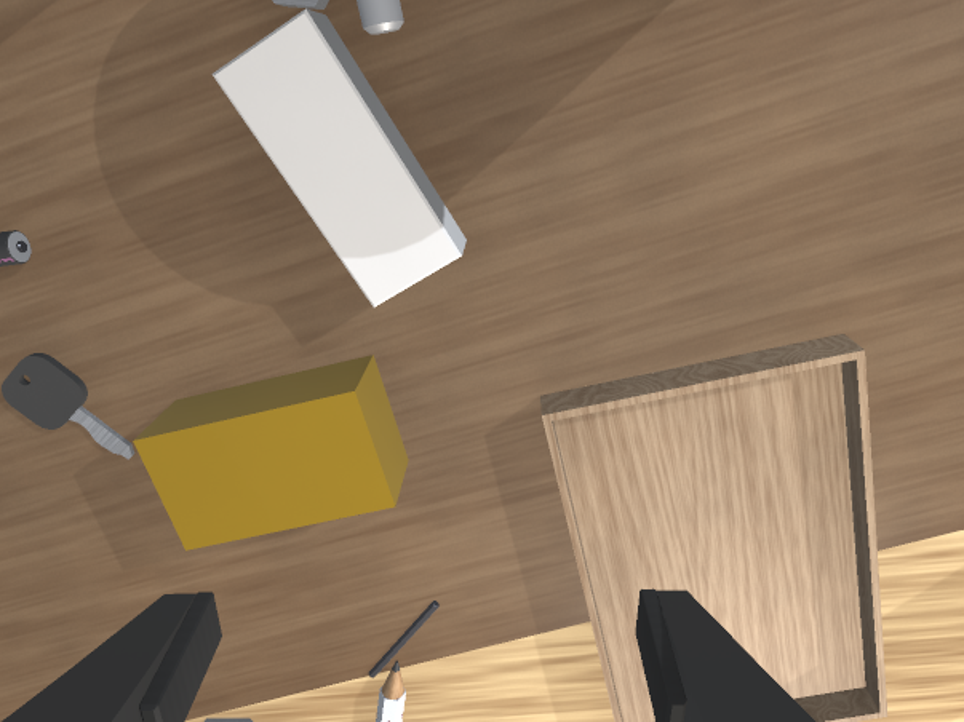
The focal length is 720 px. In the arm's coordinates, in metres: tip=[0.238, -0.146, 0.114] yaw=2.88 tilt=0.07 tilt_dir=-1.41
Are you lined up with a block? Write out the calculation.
Block: at (275, 454)
Where the gripper would land: (475, 326)
Offset right in the picture ≈ -0.060 m
Offset up in the picture ≈ -0.033 m
Picture right, in the arm's axes = (cos(yaw), sin(yaw)) = (cos(2.88), sin(2.88)) = (-0.966, 0.259)
Picture up, in the arm's axes = (-sin(yaw), cos(yaw)) = (-0.259, -0.966)
Move = offset right · picture right + offset up · picture up = -0.060 · (-0.966, 0.259) + (-0.033) · (-0.259, -0.966) = (0.067, 0.016) m
Goal = tip + move = (0.238, -0.146) + (0.067, 0.016) = (0.305, -0.130) m
Length of the move = √(0.067² + 0.016²) = 0.069 m
Lined up (within 0.02 m)? 0.069 ≥ 0.02, so no
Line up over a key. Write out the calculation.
Key: at (58, 400)
Where the gripper would land: (475, 326)
Offset right in the picture ≈ -0.142 m
Offset up in the picture ≈ -0.028 m
Picture right, in the arm's axes = (cos(yaw), sin(yaw)) = (cos(2.88), sin(2.88)) = (-0.966, 0.259)
Picture up, in the arm's axes = (-sin(yaw), cos(yaw)) = (-0.259, -0.966)
Move = offset right · picture right + offset up · picture up = -0.142 · (-0.966, 0.259) + (-0.028) · (-0.259, -0.966) = (0.144, -0.010) m
Goal = tip + move = (0.238, -0.146) + (0.144, -0.010) = (0.382, -0.156) m
Length of the move = √(0.144² + (-0.010)²) = 0.144 m
Lined up to begin with (within 0.02 m)? 0.144 ≥ 0.02, so no
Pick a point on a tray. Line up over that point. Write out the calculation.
Tray: at (732, 516)
Where the gripper would land: (475, 326)
Offset right in the picture ≈ 0.093 m
Offset up in the picture ≈ -0.070 m
Picture right, in the arm's axes = (cos(yaw), sin(yaw)) = (cos(2.88), sin(2.88)) = (-0.966, 0.259)
Picture up, in the arm's axes = (-sin(yaw), cos(yaw)) = (-0.259, -0.966)
Move = offset right · picture right + offset up · picture up = 0.093 · (-0.966, 0.259) + (-0.070) · (-0.259, -0.966) = (-0.072, 0.092) m
Goal = tip + move = (0.238, -0.146) + (-0.072, 0.092) = (0.166, -0.054) m
Length of the move = √((-0.072)² + 0.092²) = 0.117 m
Lined up to begin with (within 0.02 m)? 0.117 ≥ 0.02, so no
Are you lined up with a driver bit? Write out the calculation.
Driver bit: at (403, 639)
Where the gripper would land: (475, 326)
Offset right in the picture ≈ -0.029 m
Offset up in the picture ≈ -0.129 m
Picture right, in the arm's axes = (cos(yaw), sin(yaw)) = (cos(2.88), sin(2.88)) = (-0.966, 0.259)
Picture up, in the arm's axes = (-sin(yaw), cos(yaw)) = (-0.259, -0.966)
Move = offset right · picture right + offset up · picture up = -0.029 · (-0.966, 0.259) + (-0.129) · (-0.259, -0.966) = (0.061, 0.117) m
Goal = tip + move = (0.238, -0.146) + (0.061, 0.117) = (0.299, -0.029) m
Length of the move = √(0.061² + 0.117²) = 0.132 m
Lined up (within 0.02 m)? 0.132 ≥ 0.02, so no
